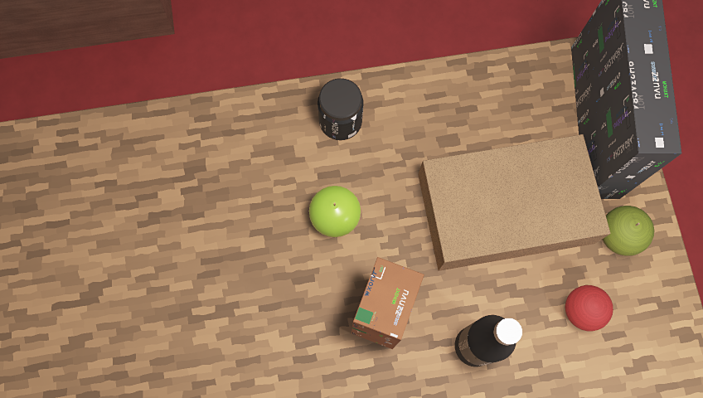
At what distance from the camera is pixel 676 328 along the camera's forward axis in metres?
1.10

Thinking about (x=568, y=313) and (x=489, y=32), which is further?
(x=489, y=32)

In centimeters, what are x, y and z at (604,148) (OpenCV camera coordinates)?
(36.5, -7.2, 106.1)

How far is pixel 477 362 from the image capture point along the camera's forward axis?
100.9cm

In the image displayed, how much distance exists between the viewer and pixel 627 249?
107.7 cm

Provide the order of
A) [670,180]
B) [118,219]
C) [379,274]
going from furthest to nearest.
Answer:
1. [670,180]
2. [118,219]
3. [379,274]

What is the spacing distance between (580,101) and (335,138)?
395mm

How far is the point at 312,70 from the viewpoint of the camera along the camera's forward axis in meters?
2.23

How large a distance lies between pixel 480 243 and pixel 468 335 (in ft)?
0.48

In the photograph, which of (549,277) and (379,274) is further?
(549,277)

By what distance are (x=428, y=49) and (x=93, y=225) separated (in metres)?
1.38

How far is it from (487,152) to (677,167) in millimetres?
1306

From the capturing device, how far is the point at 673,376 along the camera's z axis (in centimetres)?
107.9

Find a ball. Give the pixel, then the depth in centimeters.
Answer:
(589,308), 103.9 centimeters

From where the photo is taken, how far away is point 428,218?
1.13 metres

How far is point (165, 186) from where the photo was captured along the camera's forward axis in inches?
45.12

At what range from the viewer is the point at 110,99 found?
7.186 ft

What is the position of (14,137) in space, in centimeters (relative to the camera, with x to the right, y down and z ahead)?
(-53.4, -9.8, 116.4)
